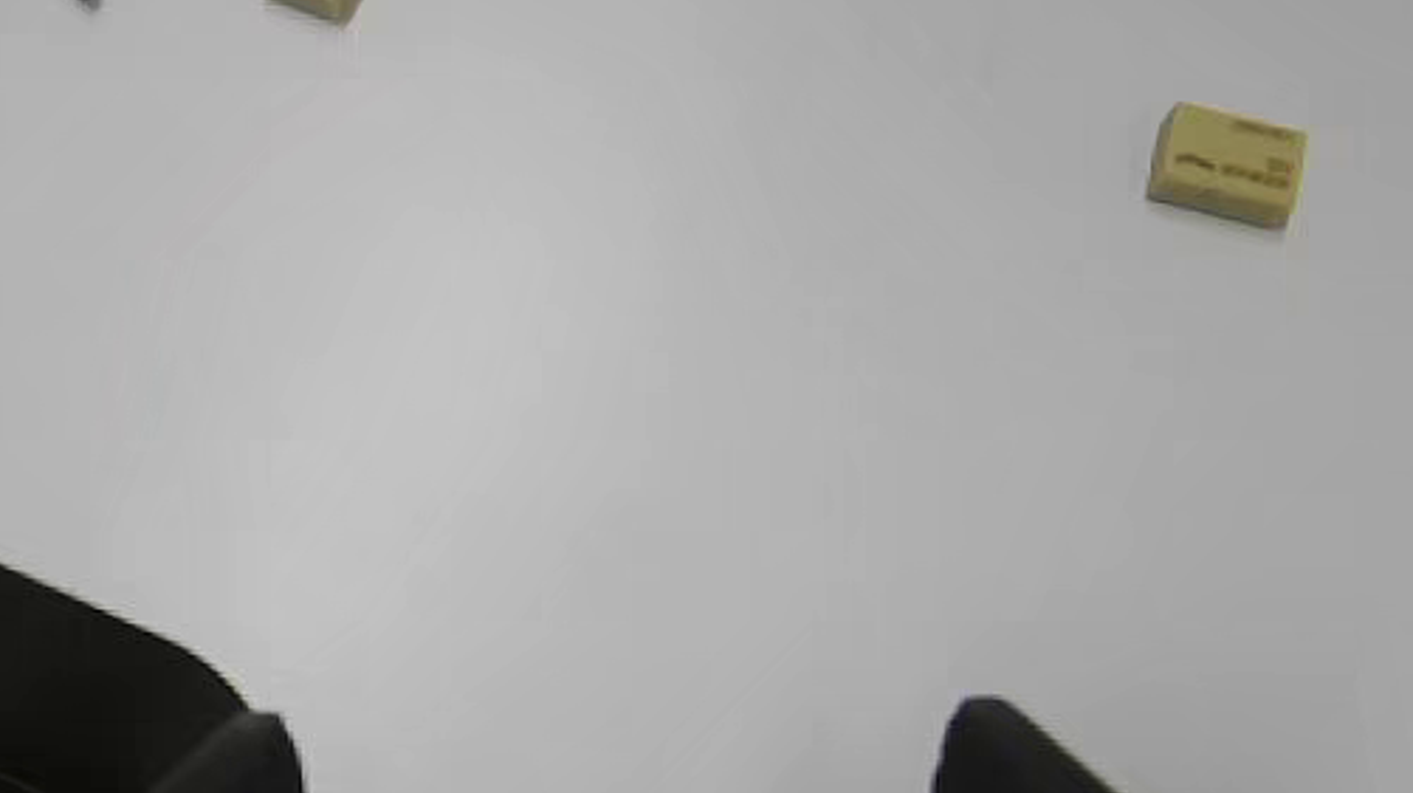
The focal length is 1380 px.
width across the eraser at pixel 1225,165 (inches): 0.9
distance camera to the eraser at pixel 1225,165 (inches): 12.8
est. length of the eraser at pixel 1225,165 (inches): 1.3
